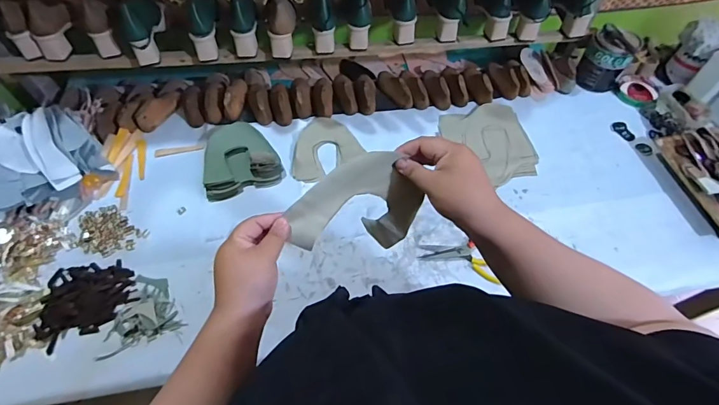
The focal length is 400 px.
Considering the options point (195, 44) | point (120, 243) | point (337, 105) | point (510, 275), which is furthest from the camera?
point (337, 105)

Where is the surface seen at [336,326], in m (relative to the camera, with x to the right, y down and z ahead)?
(-0.021, 0.114, 0.366)

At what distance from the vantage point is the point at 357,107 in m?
1.029

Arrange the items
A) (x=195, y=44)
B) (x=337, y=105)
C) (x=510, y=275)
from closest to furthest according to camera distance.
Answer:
(x=510, y=275), (x=195, y=44), (x=337, y=105)

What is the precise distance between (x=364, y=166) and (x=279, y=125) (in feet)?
1.971

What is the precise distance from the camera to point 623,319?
0.399 m

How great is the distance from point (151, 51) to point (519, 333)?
0.998m

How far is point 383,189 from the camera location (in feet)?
1.558

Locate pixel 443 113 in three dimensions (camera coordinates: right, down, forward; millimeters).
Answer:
(218, -232, 1032)

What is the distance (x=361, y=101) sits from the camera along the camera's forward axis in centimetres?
101.2

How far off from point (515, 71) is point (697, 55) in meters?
0.441

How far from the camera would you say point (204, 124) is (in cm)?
100.2

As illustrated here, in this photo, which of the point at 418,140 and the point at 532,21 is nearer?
the point at 418,140

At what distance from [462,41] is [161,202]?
84.2 centimetres

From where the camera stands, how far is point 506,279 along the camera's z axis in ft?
1.482

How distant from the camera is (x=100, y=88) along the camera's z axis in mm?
1130

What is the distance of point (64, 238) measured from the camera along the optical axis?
830 mm

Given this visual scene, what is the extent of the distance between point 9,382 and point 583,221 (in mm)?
1136

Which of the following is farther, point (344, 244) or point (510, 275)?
point (344, 244)

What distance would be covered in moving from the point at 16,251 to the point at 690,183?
141.4 centimetres

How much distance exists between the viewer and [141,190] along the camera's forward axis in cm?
90.3

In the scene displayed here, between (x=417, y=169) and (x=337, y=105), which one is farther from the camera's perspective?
(x=337, y=105)

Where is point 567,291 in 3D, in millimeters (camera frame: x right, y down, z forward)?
(213, 91, 409)
